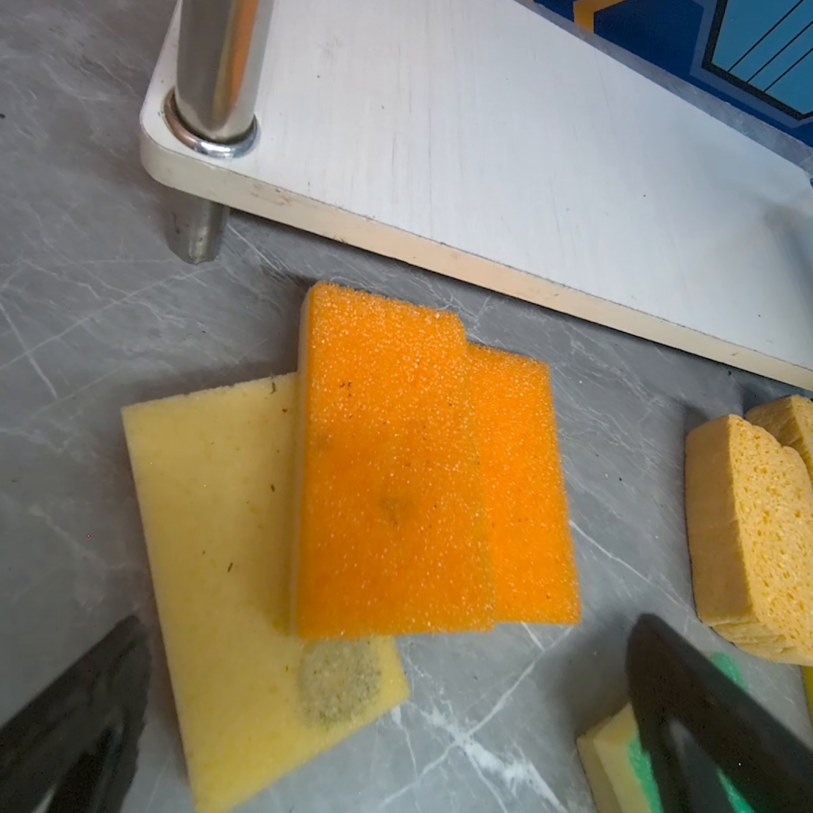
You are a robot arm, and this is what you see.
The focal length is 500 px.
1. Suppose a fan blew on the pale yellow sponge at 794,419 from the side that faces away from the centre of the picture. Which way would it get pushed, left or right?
Left
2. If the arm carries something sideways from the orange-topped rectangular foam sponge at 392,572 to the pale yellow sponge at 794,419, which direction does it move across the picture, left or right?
Right
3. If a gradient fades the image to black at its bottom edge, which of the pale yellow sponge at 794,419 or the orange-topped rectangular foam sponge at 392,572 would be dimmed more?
The orange-topped rectangular foam sponge
